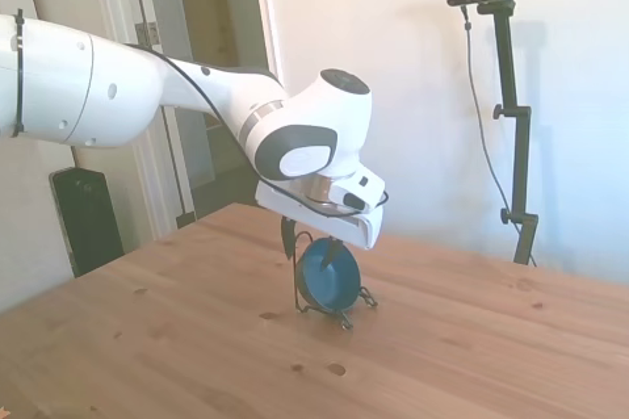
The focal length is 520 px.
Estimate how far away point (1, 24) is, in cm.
42.7
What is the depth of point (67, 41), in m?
0.454
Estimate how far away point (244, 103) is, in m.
0.661
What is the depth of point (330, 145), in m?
0.646
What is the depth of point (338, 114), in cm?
64.7
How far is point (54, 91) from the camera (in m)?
0.440
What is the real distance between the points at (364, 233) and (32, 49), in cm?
49.3
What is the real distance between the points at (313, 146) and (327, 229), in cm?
19.7
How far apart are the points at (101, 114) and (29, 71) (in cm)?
6.9
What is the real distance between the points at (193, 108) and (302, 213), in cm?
23.6
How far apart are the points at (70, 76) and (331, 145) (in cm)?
31.3
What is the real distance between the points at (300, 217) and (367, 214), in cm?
11.6
